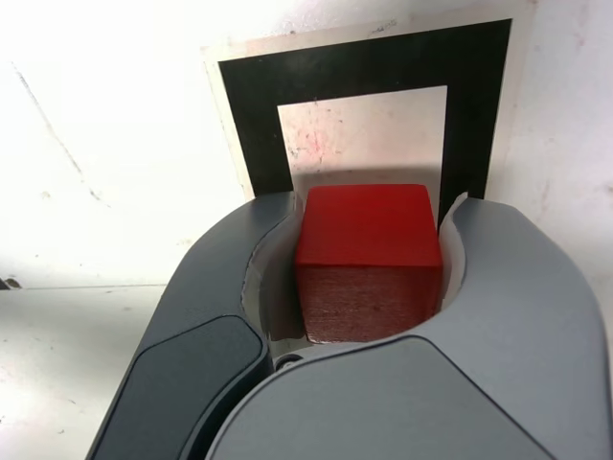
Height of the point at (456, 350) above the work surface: 4.0 inches.
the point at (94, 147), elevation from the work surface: 0.0 inches.
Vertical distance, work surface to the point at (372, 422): 4.5 inches.
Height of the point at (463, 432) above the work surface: 4.5 inches.
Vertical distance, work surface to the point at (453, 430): 4.5 inches.
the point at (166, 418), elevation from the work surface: 4.4 inches.
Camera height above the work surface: 5.4 inches.
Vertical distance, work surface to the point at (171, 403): 4.3 inches.
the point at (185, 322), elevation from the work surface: 3.6 inches.
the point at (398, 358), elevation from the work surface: 4.0 inches.
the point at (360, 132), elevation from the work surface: 0.0 inches.
